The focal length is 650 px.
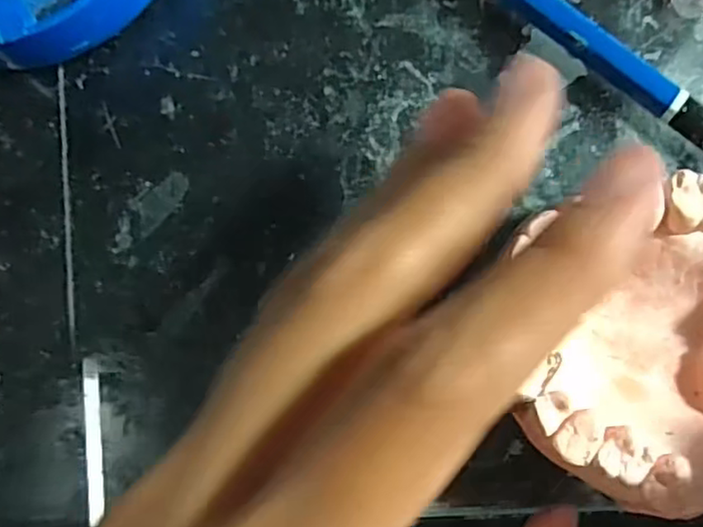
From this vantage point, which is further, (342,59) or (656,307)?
(342,59)

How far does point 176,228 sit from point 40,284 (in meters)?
0.03

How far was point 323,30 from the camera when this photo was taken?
0.496 ft

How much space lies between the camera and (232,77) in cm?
15.2

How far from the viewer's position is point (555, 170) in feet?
0.46

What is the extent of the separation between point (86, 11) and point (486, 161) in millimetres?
87

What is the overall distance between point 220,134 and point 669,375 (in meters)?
0.11

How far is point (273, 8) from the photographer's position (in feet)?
0.50

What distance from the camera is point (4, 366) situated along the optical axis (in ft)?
0.50

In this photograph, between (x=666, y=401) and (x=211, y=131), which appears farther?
(x=211, y=131)

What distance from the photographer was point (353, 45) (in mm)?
150

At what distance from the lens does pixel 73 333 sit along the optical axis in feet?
0.50

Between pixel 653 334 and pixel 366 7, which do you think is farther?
pixel 366 7

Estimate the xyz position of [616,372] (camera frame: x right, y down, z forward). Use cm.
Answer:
(5.6, 2.3, 12.9)

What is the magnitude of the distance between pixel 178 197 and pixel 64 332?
0.04 metres

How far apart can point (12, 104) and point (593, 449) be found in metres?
0.14

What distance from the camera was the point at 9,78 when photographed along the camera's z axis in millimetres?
154

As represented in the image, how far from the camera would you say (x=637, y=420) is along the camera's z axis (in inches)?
4.57

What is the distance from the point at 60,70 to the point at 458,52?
3.30 inches

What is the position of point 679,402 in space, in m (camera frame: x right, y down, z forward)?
(0.069, 0.029, 0.124)

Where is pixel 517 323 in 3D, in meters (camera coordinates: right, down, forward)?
(0.021, 0.007, 0.077)
